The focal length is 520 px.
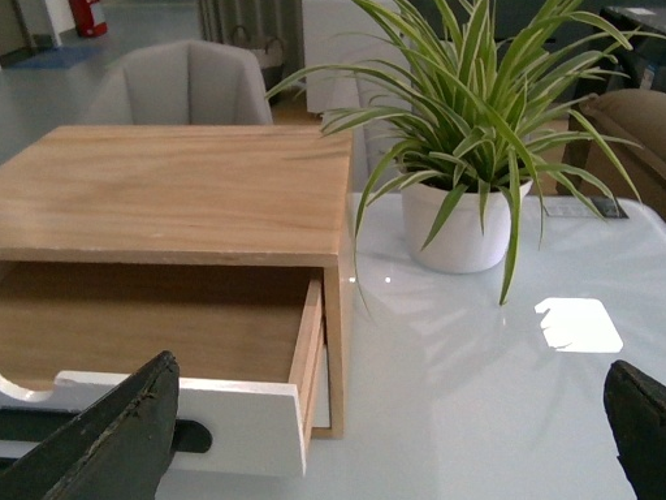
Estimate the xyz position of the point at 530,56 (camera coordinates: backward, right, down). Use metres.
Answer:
(-0.580, 0.223, -0.219)

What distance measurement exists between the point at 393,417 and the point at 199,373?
0.713 feet

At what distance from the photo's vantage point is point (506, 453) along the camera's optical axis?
47.6cm

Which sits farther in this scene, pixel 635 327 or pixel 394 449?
pixel 635 327

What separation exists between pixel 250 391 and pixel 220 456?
2.55 inches

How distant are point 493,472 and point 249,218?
0.314m

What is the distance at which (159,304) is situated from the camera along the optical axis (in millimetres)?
459

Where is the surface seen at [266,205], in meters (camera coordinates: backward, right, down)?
(-0.434, -0.055, -0.037)

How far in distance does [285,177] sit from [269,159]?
0.051 m

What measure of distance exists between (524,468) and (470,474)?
0.169ft

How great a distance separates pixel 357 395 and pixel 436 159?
0.293 m

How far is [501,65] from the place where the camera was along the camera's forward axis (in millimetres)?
589

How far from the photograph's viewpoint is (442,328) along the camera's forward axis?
627 millimetres

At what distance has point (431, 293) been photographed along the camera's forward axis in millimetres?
687

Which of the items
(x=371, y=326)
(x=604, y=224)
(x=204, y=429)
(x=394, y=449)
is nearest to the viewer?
(x=204, y=429)

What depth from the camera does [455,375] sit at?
562 mm

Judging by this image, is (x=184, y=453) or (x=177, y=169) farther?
(x=177, y=169)

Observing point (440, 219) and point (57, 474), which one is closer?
point (57, 474)

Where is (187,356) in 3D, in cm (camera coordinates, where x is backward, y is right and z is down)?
(-40.5, -11.3, 8.3)

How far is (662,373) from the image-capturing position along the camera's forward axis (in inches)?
21.89

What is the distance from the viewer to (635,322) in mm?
629

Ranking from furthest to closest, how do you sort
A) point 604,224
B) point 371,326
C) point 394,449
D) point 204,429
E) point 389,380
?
point 604,224 → point 371,326 → point 389,380 → point 394,449 → point 204,429

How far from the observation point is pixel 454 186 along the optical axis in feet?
1.926
